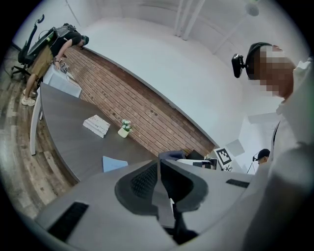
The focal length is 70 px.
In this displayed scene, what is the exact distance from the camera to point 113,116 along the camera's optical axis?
0.929 metres

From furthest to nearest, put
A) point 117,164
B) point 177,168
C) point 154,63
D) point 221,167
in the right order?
1. point 154,63
2. point 117,164
3. point 221,167
4. point 177,168

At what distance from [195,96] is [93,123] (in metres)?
1.134

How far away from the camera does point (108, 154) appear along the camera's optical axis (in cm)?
37.0

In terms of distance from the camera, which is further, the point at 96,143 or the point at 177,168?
the point at 96,143

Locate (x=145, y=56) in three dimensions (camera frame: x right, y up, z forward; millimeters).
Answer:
(-188, 1019, 866)

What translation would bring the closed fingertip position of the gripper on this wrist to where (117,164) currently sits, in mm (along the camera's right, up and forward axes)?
(-229, -163, 225)

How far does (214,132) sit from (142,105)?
109.0 centimetres

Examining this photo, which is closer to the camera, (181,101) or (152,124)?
(181,101)

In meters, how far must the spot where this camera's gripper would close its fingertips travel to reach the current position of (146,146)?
0.892

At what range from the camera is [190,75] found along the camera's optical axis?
908mm

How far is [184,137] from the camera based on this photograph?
39.69 inches

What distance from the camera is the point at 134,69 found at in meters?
0.844

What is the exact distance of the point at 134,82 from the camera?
3.203ft

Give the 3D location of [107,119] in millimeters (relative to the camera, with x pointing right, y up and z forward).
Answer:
(-641, 53, 825)

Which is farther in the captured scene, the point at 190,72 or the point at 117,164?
the point at 190,72

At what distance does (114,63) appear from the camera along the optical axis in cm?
87.5

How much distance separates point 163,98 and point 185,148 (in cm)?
77.3

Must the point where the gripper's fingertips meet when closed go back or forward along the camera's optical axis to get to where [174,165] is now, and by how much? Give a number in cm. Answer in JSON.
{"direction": "back", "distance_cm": 2.8}

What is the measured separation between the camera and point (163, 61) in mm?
884

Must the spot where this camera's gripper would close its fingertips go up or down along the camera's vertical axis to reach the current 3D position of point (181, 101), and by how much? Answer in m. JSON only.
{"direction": "up", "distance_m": 0.333}

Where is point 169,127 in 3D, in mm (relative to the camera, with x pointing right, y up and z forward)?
(149, -50, 994)

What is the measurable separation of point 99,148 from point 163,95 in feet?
2.693

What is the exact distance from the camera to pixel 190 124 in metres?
1.025

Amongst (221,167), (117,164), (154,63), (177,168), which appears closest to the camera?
(177,168)

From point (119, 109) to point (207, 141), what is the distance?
1.418 metres

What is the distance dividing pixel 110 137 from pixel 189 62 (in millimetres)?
1443
